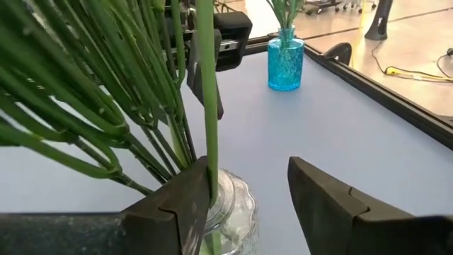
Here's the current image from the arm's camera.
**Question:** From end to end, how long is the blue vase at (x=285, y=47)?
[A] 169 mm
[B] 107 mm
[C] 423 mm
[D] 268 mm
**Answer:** B

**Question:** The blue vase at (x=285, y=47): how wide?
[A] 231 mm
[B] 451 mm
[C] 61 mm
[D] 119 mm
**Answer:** C

